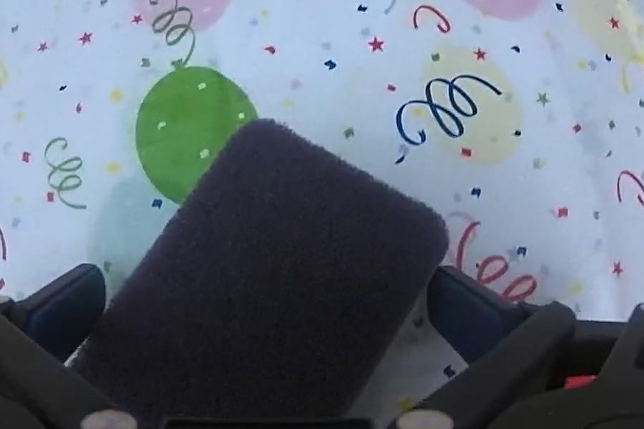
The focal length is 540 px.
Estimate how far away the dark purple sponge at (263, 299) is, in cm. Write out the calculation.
Physical size ~ 6.1 cm
Edge pixels: (160, 235), (374, 368)
Size in pixels = sqrt((374 - 160)**2 + (368 - 235)**2) = 252 px
Depth = focal length * physical size / size in pixels = 540 * 6.1 / 252 = 13.1 cm
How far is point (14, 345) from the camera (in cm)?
7.4
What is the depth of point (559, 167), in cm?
17.4
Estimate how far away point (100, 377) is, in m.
0.116
